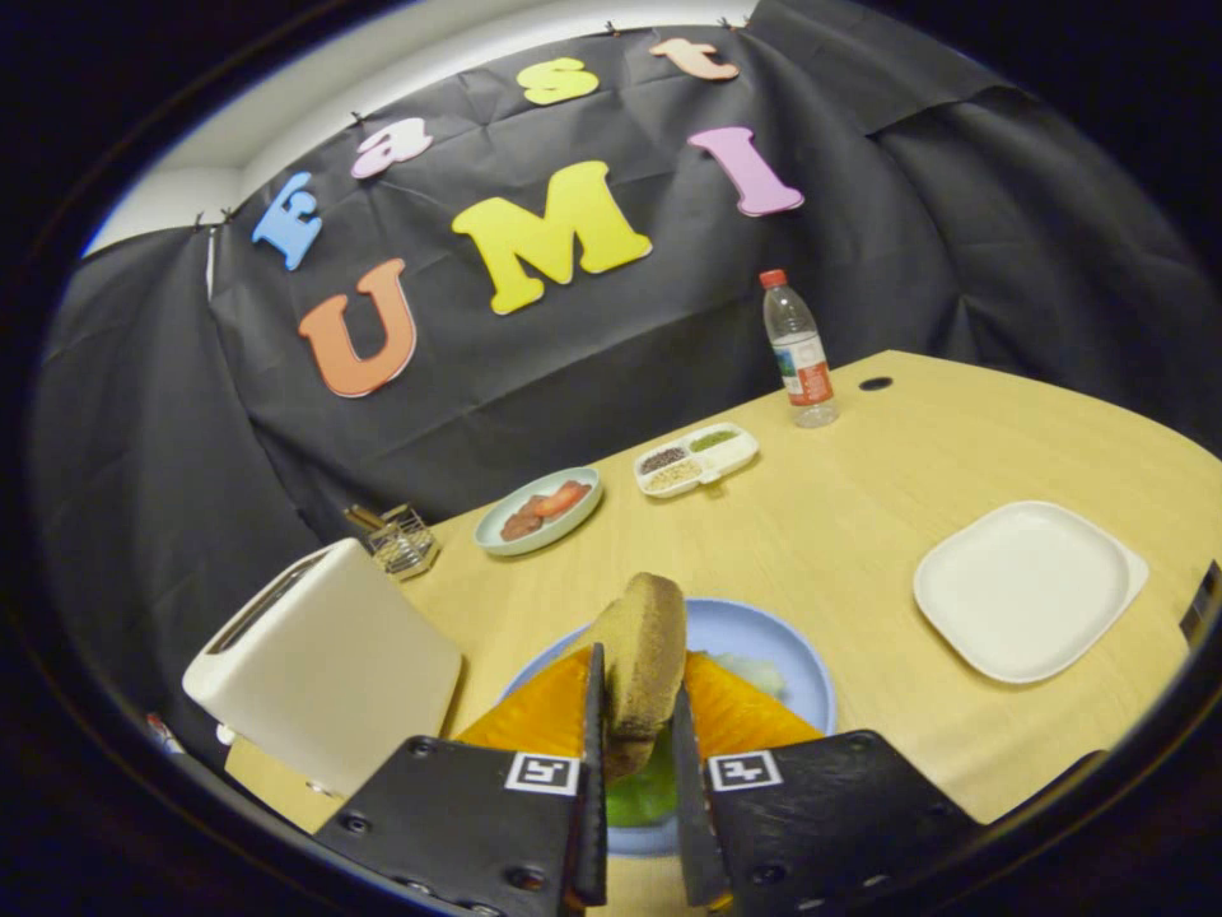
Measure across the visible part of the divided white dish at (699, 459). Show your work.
Actual size ≈ 17.3 cm
Edge pixels: (639, 486), (752, 435)
Size in the image = √((752 − 639)² + (486 − 435)²) = 124 px
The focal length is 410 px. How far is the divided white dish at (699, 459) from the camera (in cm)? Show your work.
Depth = focal length × actual size ÷ size in the image = 410 × 17.3 ÷ 124 = 57.2 cm
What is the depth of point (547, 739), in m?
0.08
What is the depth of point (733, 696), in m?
0.10
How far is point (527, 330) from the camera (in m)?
0.79
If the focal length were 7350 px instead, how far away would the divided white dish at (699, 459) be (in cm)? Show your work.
Depth = focal length × actual size ÷ size in the image = 7350 × 17.3 ÷ 124 = 1025.4 cm
